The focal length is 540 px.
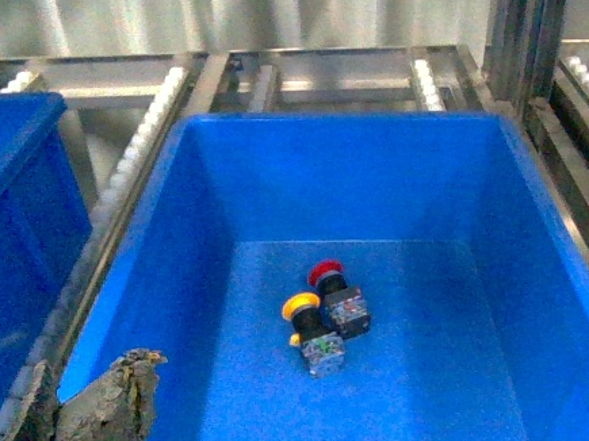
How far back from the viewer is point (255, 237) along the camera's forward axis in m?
0.660

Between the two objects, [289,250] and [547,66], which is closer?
[289,250]

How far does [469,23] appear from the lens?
112.9 cm

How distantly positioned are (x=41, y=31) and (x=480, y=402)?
1.189 metres

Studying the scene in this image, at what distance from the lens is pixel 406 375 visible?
493 millimetres

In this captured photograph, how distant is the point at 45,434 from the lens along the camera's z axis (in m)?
0.076

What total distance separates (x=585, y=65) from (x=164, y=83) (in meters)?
0.861

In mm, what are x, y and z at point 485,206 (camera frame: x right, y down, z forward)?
(207, -15, 572)

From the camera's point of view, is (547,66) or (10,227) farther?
(547,66)

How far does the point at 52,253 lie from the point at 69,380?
32.4cm

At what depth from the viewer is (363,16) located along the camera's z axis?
45.32 inches

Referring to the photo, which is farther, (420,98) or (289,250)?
(420,98)

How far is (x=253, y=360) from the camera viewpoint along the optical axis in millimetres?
524

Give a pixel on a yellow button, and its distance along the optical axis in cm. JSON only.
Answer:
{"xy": [299, 310], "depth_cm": 54.0}

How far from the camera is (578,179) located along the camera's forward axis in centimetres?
77.0

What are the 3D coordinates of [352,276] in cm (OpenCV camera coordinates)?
(6.6, 6.4, 60.4)

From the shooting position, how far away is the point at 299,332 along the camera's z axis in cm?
52.3

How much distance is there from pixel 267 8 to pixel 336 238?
0.700 meters

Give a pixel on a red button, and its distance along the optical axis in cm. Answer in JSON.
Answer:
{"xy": [326, 275], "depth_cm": 57.4}
